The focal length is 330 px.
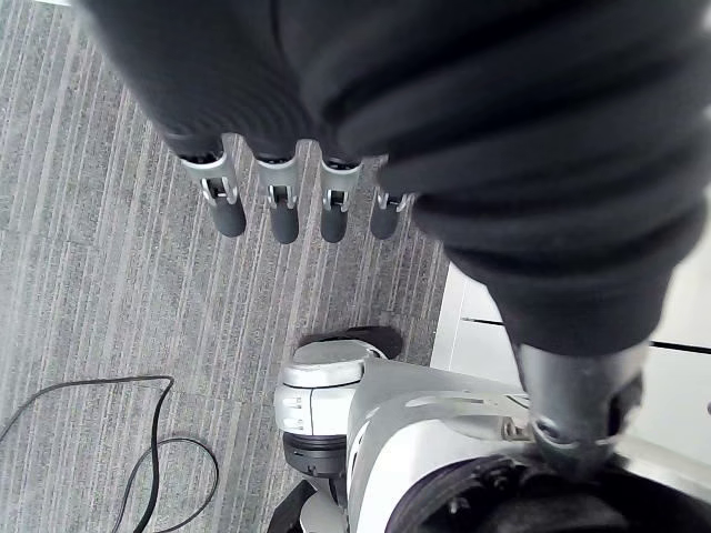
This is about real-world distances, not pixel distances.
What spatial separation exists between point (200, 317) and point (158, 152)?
11.36 inches

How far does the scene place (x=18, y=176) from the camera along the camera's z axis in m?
0.546

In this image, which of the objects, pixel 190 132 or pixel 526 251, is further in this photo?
pixel 190 132

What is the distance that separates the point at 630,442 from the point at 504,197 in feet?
0.281

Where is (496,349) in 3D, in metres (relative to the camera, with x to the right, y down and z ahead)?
(0.180, 0.099, 0.460)

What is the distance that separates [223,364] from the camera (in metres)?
0.594

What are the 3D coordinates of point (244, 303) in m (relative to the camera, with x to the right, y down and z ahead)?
(-0.211, 0.047, 0.588)

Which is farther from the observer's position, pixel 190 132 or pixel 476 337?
pixel 476 337

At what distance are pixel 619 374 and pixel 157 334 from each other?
65.7cm

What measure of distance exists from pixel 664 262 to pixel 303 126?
0.079m

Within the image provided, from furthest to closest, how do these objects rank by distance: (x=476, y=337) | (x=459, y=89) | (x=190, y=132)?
(x=476, y=337)
(x=190, y=132)
(x=459, y=89)

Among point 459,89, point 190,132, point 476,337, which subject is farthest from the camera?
point 476,337

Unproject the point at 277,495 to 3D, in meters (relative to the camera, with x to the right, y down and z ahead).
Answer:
(-0.160, 0.399, 0.612)

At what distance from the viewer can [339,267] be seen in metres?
0.602

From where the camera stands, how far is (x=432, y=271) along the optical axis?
618mm

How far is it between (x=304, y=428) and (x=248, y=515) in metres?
0.399

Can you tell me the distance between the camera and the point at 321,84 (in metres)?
0.062

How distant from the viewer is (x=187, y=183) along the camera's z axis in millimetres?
575

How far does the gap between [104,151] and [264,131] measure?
0.655 m

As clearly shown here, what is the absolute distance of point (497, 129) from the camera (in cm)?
5.5

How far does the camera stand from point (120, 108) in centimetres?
56.0

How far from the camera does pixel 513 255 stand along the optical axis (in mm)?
66

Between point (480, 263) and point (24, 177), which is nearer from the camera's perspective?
point (480, 263)
